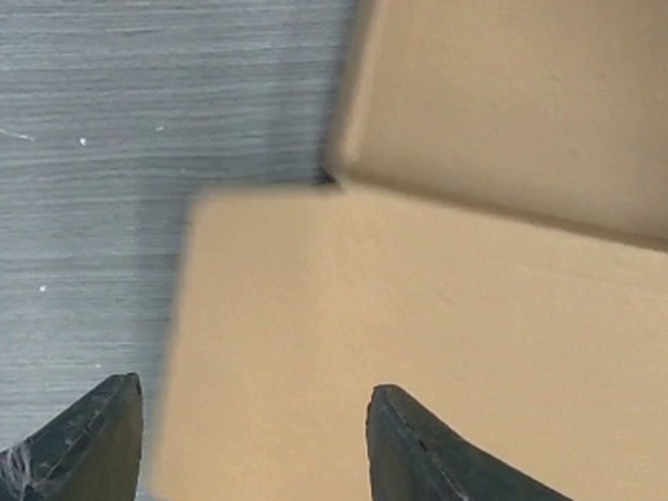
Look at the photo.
Prompt: Is the fingertip distance to the cardboard seen at (611, 31) shorter than 20 cm?
(A) No
(B) Yes
Response: A

